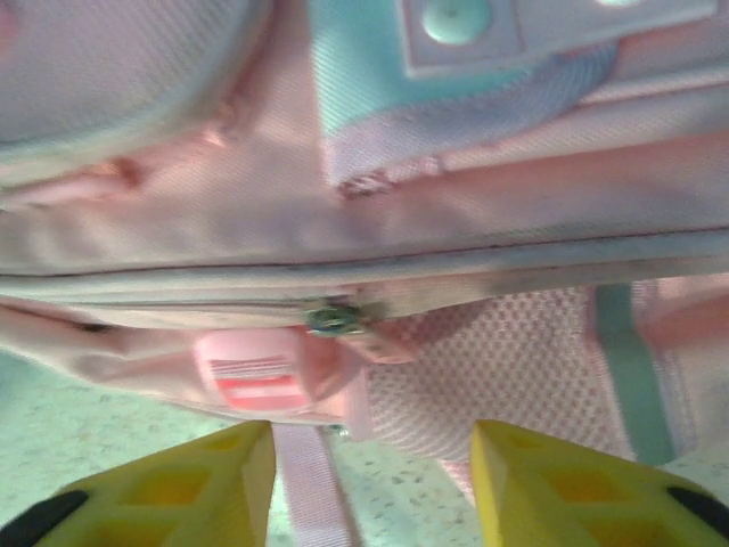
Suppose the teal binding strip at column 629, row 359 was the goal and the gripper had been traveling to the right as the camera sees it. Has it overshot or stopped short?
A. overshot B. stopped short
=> B
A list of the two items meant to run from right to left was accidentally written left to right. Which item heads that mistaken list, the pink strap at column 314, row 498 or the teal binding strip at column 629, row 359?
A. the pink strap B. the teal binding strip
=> A
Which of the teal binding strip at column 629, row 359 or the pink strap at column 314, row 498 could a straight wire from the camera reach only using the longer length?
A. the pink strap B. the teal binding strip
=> A
